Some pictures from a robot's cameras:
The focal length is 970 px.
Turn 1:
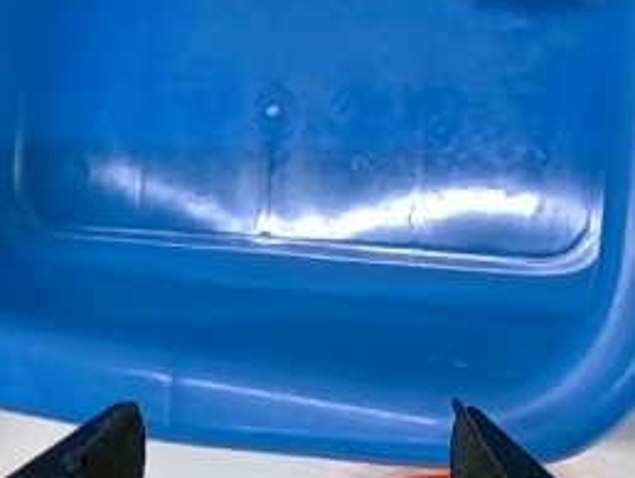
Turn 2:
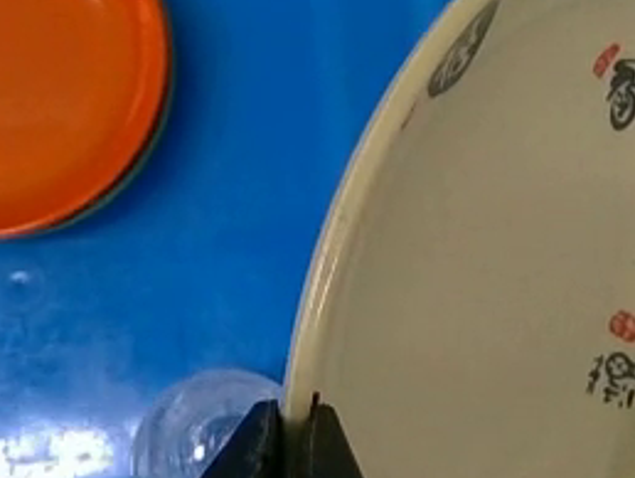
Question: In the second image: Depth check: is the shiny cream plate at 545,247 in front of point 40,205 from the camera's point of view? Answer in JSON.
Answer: {"value": true}

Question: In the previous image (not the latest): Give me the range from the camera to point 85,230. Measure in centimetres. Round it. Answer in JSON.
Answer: {"value_cm": 46}

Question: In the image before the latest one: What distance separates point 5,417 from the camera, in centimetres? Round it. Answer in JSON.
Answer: {"value_cm": 49}

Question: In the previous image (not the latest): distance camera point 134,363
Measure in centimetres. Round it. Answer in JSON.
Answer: {"value_cm": 27}

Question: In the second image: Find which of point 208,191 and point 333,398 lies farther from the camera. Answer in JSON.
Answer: {"value": "point 208,191"}

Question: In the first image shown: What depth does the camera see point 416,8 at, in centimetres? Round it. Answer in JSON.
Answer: {"value_cm": 39}

